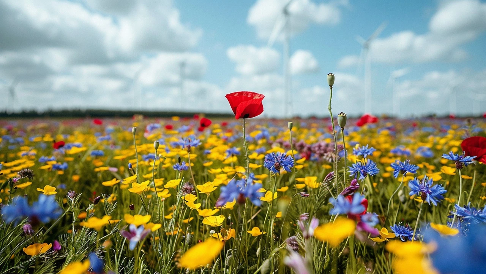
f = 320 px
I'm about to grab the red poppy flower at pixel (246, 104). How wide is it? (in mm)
approximately 52mm
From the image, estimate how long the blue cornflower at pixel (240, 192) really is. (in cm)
approximately 4.2cm
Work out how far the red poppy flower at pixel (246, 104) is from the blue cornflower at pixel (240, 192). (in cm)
approximately 17.9cm
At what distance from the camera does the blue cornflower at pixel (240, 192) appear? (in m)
approximately 0.306m
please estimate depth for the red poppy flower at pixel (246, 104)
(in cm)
approximately 45.4cm
